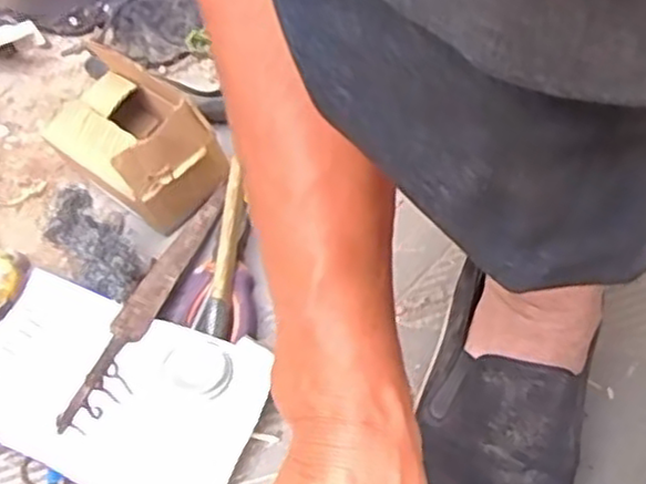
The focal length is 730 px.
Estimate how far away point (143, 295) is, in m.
0.52
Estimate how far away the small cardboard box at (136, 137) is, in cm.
58.2
